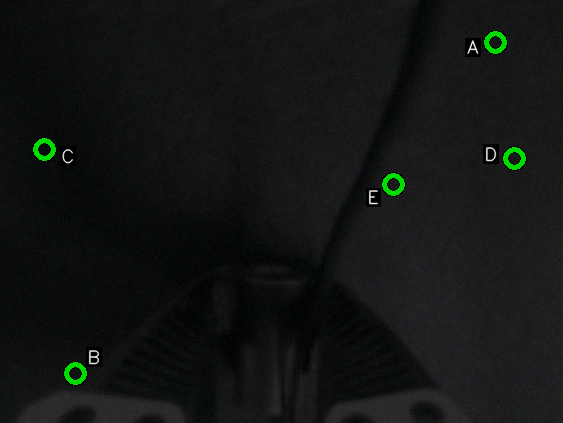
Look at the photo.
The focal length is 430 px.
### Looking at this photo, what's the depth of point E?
Roughly 117 mm.

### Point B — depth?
Roughly 124 mm.

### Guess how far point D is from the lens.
Roughly 116 mm.

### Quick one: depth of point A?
Roughly 112 mm.

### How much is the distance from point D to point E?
Roughly 33 mm.

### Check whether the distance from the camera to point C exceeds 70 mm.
Yep.

